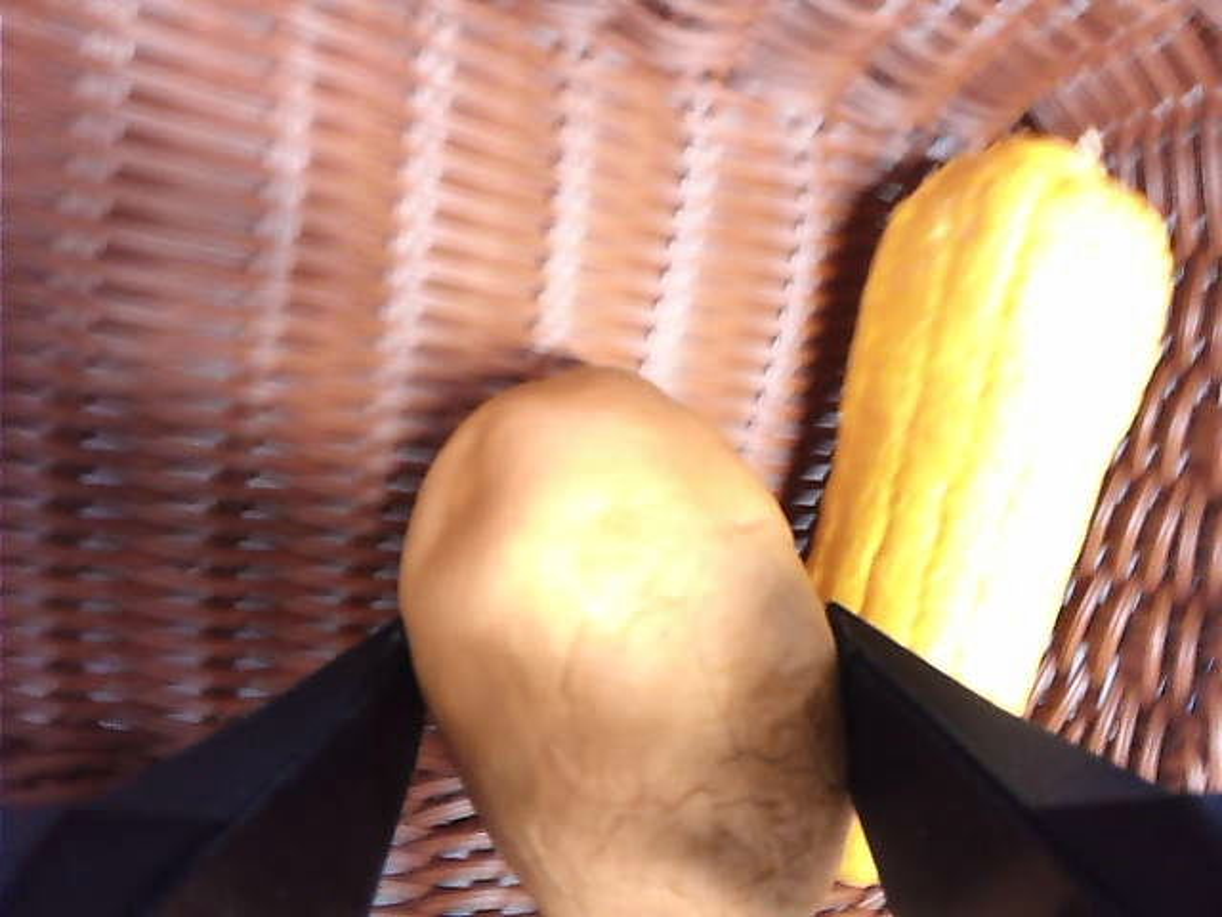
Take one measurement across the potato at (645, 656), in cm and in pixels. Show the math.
Actual size ≈ 4.8 cm
Edges: (447, 738), (809, 590)
Size in the image = √((809 - 447)² + (738 - 590)²) = 391 px
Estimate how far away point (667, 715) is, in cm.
9.7
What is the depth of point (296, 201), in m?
0.136
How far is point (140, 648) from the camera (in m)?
0.145
